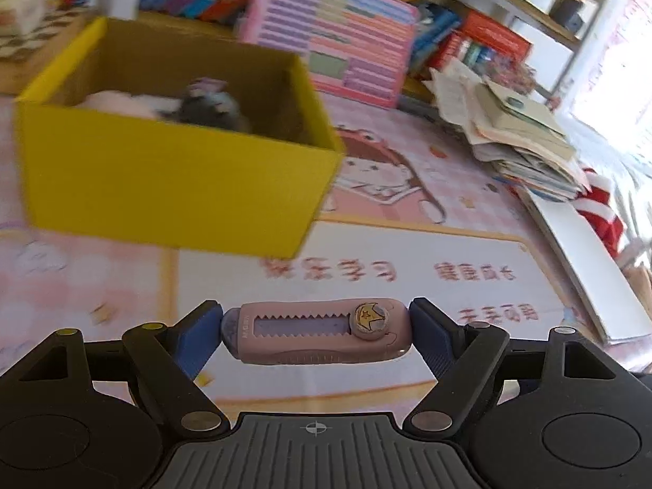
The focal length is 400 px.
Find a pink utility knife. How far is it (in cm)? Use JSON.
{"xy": [317, 331], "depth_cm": 13.2}
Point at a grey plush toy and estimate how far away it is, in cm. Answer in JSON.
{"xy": [212, 108], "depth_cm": 37.0}
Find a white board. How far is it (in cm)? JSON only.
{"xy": [586, 258], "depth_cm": 55.3}
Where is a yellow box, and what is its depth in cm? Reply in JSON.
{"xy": [169, 179], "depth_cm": 26.4}
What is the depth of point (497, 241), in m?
0.518
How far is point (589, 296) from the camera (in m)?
0.462
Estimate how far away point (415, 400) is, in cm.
28.5
